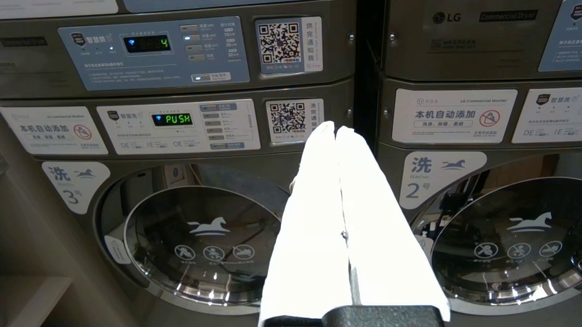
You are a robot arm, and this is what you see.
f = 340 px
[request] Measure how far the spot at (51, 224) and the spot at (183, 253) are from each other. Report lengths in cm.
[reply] Straight line: 30.4 cm.
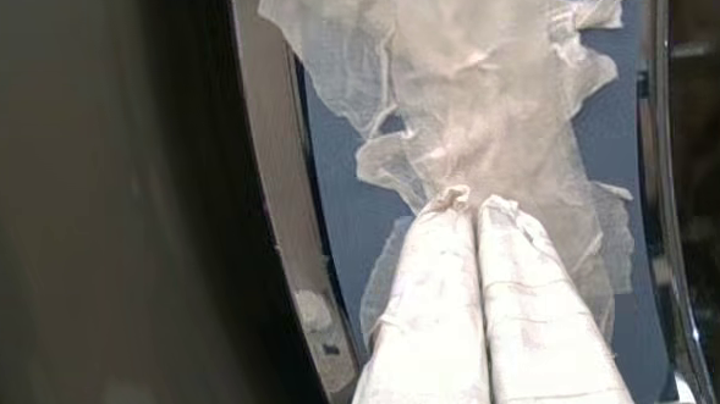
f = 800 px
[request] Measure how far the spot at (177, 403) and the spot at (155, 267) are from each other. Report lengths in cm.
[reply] Straight line: 3.6 cm.
